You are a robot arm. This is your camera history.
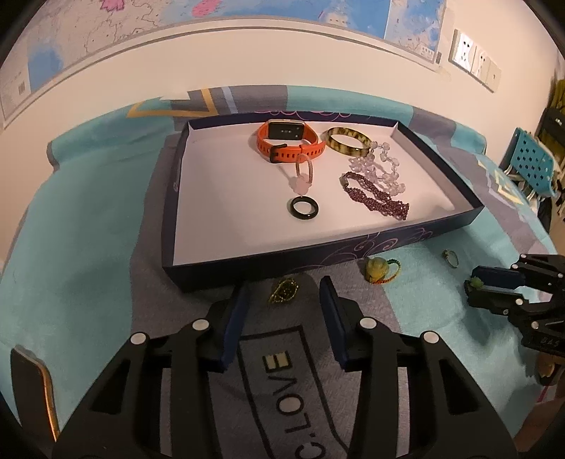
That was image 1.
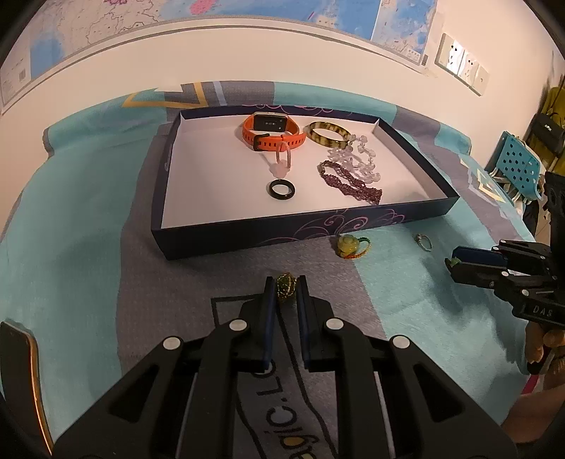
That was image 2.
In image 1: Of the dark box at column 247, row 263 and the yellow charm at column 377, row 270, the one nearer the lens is the dark box.
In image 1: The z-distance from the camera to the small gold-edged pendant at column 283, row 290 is 127 mm.
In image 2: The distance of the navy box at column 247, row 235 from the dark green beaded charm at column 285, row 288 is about 40 mm.
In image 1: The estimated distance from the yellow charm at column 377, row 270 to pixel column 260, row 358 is 91 mm.
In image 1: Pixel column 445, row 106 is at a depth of 333 mm.
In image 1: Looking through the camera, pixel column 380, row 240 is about 131 mm away.
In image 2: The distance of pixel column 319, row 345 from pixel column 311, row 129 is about 249 mm.
